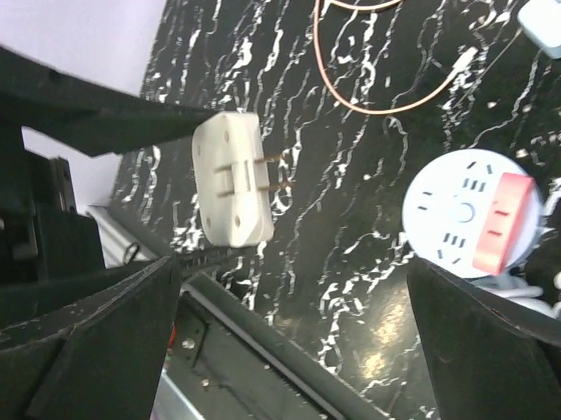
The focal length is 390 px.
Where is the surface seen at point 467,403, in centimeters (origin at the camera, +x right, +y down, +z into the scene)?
(4.7, 4.8, 9.4)

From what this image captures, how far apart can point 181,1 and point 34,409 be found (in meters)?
0.680

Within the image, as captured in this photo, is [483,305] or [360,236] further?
[360,236]

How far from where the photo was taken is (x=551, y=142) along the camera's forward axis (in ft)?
0.941

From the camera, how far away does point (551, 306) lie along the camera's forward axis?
0.910 feet

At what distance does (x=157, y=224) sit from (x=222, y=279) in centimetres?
17.1

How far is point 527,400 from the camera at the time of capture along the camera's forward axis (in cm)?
6.9

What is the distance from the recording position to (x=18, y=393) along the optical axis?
65mm

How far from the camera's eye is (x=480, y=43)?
0.328m

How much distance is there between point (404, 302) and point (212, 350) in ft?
0.881

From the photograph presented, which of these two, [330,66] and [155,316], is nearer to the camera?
[155,316]

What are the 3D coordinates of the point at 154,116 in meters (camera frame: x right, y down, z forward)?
(-0.060, -0.045, 0.191)

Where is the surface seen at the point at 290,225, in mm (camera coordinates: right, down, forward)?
(11, 18, 445)

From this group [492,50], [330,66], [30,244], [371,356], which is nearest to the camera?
[30,244]

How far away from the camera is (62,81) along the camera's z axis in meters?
0.166

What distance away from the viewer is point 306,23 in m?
0.457

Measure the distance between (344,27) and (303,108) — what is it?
3.78 inches

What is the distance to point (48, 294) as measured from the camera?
0.139 meters

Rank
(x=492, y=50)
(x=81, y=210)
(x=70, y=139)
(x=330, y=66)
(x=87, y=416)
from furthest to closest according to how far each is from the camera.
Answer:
(x=81, y=210)
(x=330, y=66)
(x=492, y=50)
(x=70, y=139)
(x=87, y=416)

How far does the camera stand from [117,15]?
0.677 meters

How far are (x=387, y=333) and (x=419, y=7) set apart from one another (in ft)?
1.019

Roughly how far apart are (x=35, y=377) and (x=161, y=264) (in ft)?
0.213

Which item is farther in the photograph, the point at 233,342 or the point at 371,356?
the point at 233,342
